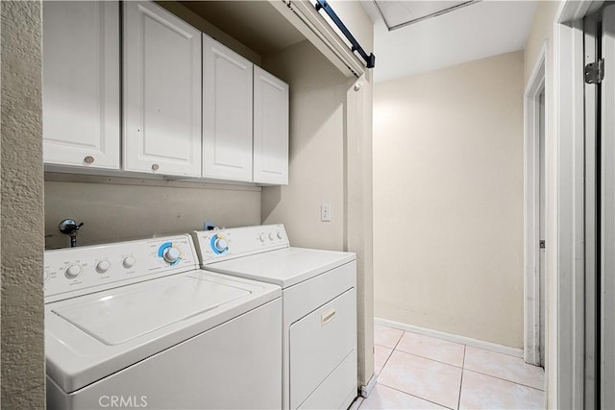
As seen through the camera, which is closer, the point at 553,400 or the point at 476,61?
the point at 553,400

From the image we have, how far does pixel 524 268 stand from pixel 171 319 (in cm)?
258

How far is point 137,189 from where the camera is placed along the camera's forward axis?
1.47m

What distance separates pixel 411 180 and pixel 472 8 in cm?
137

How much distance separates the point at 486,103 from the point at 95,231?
2.91 meters

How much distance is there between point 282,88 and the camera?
6.59 feet

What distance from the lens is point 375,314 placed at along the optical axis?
9.71ft

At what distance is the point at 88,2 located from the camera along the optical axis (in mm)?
1048

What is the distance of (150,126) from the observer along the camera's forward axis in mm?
1227

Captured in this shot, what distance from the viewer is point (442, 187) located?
103 inches

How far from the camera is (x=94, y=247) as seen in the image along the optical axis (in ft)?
3.63

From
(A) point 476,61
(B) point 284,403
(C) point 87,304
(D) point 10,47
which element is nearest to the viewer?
(D) point 10,47

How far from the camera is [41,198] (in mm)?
377

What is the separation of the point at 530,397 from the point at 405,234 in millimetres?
1426

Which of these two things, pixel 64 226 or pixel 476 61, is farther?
pixel 476 61

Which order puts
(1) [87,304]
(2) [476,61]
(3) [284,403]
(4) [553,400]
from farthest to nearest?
(2) [476,61] > (4) [553,400] > (3) [284,403] > (1) [87,304]

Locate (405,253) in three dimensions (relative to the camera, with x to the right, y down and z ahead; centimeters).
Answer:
(96, 48, 278)

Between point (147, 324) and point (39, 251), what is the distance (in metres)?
0.50

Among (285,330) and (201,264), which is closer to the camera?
(285,330)

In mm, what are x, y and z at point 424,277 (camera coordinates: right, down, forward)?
(1097, 677, 2695)

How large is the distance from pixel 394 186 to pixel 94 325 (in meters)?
2.56

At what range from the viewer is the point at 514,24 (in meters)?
2.01

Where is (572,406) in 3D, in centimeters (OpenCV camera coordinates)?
(121, 92, 131)
